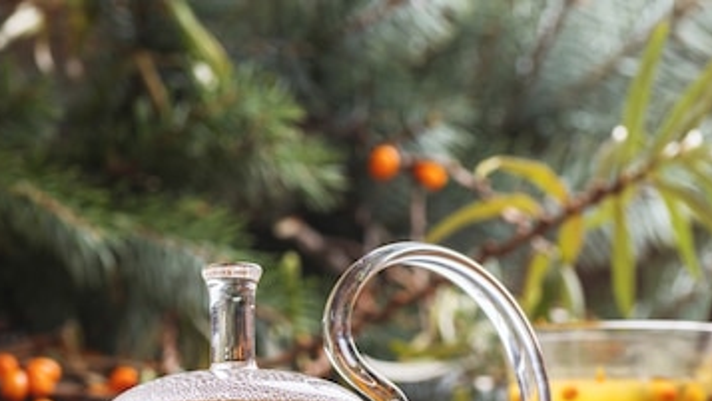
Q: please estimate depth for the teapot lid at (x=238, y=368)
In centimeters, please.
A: 86.8 cm, roughly.
